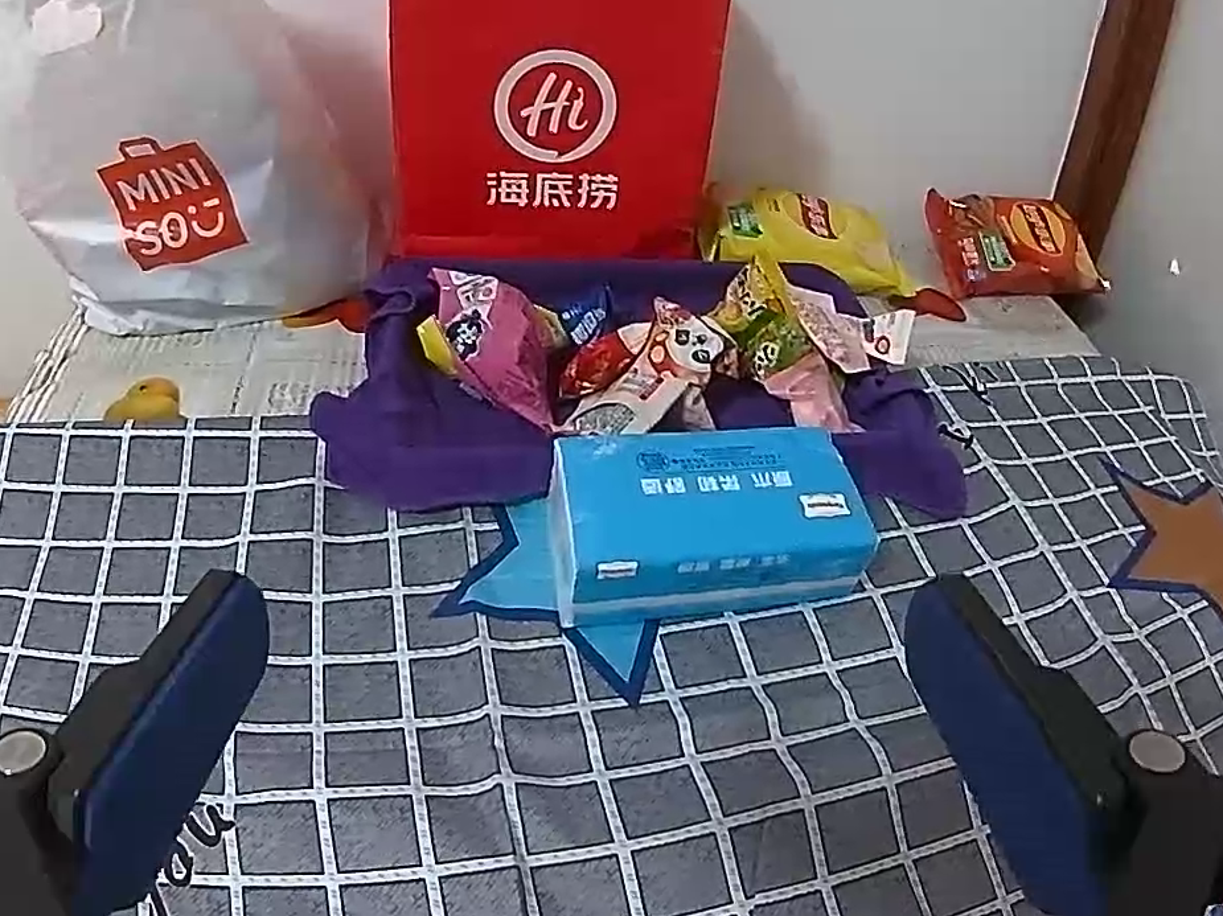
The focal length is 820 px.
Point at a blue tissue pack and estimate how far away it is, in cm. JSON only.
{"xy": [708, 521], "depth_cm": 38.0}
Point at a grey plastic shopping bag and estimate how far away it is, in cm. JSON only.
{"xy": [152, 138], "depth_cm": 45.7}
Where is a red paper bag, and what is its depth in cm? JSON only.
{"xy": [562, 98], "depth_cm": 54.0}
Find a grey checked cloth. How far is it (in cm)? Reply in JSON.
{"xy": [549, 865], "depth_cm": 28.7}
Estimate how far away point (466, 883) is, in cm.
27.7
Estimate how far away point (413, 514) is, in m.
0.440
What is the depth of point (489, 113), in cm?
54.2
